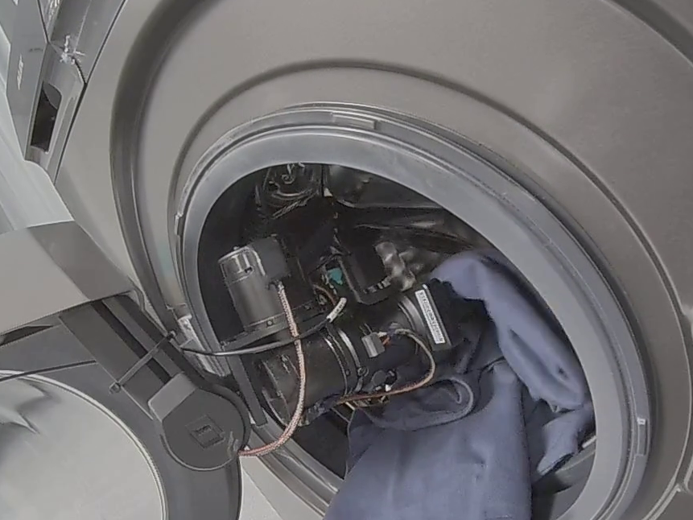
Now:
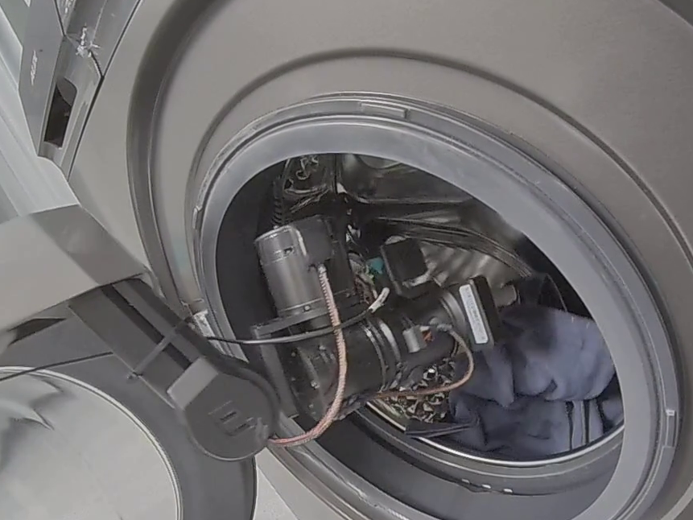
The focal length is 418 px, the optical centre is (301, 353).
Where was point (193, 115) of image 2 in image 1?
[174, 123]
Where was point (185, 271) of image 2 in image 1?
[169, 276]
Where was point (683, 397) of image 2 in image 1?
[654, 406]
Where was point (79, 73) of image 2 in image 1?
[63, 79]
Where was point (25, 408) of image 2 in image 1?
[12, 412]
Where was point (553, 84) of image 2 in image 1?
[520, 96]
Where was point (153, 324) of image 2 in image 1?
[137, 339]
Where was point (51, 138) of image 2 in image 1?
[37, 142]
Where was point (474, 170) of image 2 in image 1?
[443, 181]
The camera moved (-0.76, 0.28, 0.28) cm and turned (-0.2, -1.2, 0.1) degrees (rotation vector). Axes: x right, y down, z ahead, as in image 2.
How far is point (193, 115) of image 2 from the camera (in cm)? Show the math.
In image 1: (174, 123)
Lens distortion: too large to triangulate
Depth ≈ 21.3 cm
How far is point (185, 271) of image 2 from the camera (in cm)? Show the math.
In image 1: (169, 276)
Lens distortion: small
Corrected for the turn = (169, 276) rotated by (0.2, 1.2, -0.1) degrees = (178, 275)
Parallax in x = 178 - 185 = -7 px, too small to triangulate
Depth ≈ 34.7 cm
